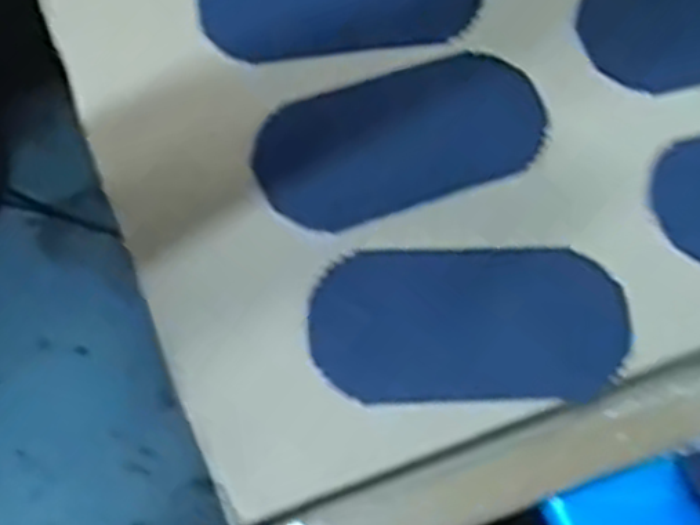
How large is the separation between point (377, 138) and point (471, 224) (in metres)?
0.056

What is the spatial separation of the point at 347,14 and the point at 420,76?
4.6 centimetres

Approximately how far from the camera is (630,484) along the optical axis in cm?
45.4

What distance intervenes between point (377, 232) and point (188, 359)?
0.097 m

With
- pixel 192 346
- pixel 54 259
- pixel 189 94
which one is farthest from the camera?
pixel 54 259

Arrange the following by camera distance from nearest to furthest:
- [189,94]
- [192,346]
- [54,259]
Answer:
[192,346], [189,94], [54,259]

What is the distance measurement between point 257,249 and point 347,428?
84mm

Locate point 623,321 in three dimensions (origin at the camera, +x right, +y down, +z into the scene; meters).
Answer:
(0.114, 0.025, 0.444)

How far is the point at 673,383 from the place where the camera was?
0.455 metres

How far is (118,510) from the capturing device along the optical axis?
1.137m

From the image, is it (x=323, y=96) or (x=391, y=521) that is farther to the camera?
(x=323, y=96)

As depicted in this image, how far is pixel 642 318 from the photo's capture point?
0.448 meters

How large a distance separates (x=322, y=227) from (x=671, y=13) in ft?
0.674

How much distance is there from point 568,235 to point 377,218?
83 mm

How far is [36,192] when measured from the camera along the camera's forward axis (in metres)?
1.272

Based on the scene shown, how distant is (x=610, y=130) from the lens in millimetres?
481

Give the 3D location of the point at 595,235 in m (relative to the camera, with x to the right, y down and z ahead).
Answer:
(0.106, -0.012, 0.462)

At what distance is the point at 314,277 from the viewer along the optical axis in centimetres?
44.1

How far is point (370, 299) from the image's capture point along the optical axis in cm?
44.1

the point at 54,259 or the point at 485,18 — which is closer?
the point at 485,18

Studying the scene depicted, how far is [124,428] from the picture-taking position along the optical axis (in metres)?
1.163

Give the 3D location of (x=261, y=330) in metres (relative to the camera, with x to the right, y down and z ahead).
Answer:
(-0.036, 0.028, 0.431)

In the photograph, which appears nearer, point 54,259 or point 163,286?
point 163,286
